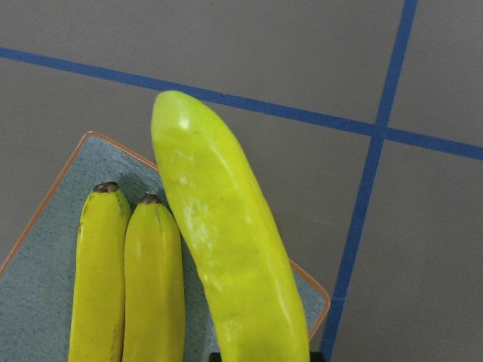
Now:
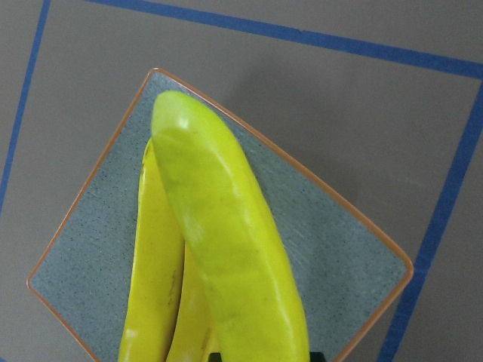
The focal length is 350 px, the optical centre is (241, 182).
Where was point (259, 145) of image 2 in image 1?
hidden
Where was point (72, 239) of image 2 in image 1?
[1, 303]
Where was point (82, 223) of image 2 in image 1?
[13, 285]
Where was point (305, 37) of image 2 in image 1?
[228, 100]
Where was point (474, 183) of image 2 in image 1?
[373, 220]
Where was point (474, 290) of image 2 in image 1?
[382, 311]
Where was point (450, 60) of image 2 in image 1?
[346, 121]
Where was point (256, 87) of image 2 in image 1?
hidden
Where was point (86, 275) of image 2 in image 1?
[18, 340]
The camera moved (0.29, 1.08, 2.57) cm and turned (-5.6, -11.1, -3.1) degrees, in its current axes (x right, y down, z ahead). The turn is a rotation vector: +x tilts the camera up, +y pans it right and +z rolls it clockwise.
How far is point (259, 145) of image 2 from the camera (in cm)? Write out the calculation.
Match in image 1: hidden, so can't triangulate
Estimated depth ≈ 22.0 cm
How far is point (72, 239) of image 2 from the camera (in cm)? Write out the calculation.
Match in image 1: (1, 303)
Lens distortion: small
With the camera's turn undone = (1, 303) rotated by (5.6, 11.1, 3.1) degrees = (90, 246)
Shift in x = 90 - 72 = 18 px
Pixels from centre = 90 - 241 = -151 px
Depth = (focal length × move right - pixels from centre × move ahead) / shift = (350 × 0.29 - (-151) × 2.57) / 18 = (101.5 - (-388.07)) / 18 = 489.57 / 18 = 27.2 cm
